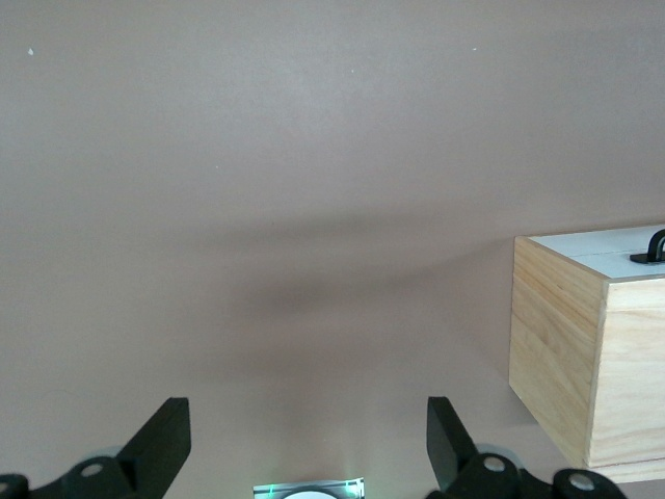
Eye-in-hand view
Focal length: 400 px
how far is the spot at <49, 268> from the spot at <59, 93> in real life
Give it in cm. Close to 24.6 cm.
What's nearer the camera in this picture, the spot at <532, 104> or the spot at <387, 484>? The spot at <532, 104> is in front.
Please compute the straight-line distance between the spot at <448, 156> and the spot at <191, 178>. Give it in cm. 35.7 cm
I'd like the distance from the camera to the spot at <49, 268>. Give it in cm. I'd say 58.0 cm.
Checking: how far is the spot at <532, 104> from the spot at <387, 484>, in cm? Roughly 66.7 cm in a straight line.
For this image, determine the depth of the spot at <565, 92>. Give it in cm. Around 54.0 cm.
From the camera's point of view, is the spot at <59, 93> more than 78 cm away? no
